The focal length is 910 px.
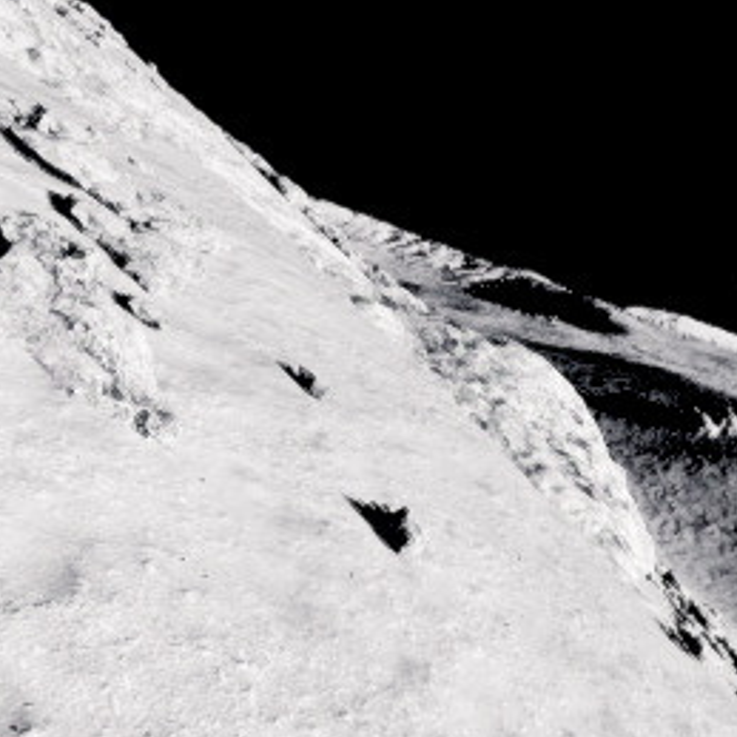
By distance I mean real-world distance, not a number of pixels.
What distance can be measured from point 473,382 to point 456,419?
10.5 feet

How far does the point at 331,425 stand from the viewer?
511 inches

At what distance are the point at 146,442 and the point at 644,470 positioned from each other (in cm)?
6912

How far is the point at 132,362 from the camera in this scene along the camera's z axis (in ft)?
32.7

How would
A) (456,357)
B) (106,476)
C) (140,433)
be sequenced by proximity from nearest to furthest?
(106,476)
(140,433)
(456,357)

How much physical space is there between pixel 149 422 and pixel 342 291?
528 inches

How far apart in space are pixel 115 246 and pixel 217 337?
1910mm

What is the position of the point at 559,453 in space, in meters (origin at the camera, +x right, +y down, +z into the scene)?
(4.72, 2.12, 21.74)

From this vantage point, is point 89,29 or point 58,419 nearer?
point 58,419

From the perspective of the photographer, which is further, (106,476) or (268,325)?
(268,325)

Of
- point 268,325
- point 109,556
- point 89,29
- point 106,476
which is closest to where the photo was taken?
point 109,556

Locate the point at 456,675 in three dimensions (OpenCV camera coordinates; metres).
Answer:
(0.90, 3.02, 8.79)

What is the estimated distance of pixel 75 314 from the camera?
9.46m

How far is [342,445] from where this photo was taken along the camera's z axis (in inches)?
495

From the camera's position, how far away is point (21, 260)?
9.65 m

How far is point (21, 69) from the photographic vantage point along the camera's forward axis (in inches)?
773

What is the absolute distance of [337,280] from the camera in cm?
2286

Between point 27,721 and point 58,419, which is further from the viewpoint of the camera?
point 58,419

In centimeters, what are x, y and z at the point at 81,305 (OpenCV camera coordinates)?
(-280, -60, 952)

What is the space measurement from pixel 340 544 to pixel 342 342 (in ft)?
26.9

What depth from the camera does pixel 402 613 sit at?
30.5 feet

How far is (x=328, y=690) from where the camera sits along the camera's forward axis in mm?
7275

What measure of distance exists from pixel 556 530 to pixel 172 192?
400 inches
